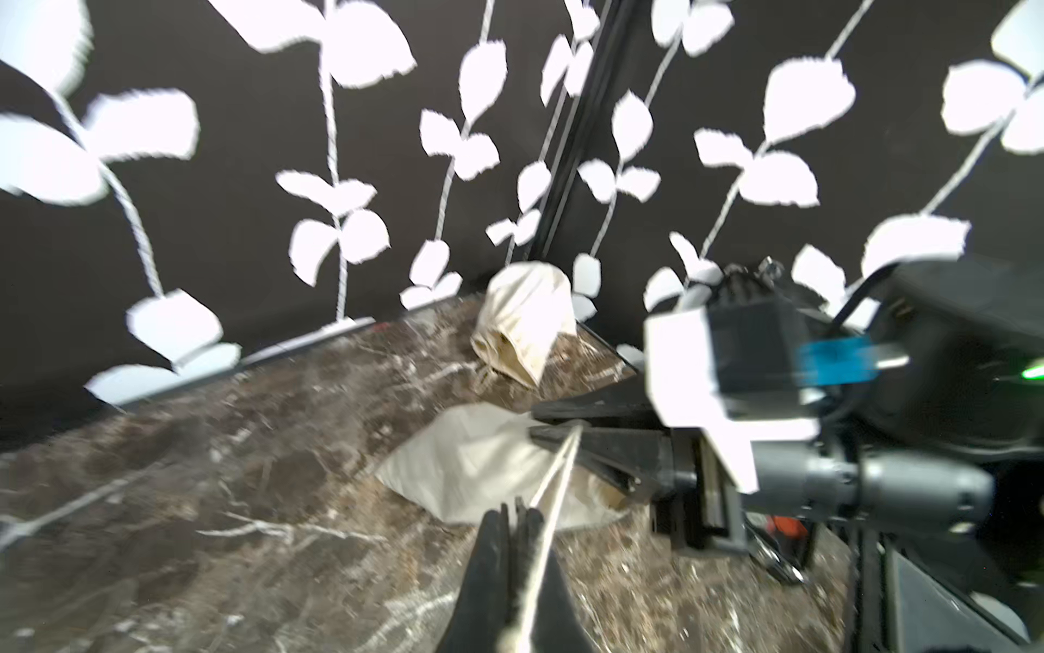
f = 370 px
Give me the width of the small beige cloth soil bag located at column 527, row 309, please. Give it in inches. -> 6 in
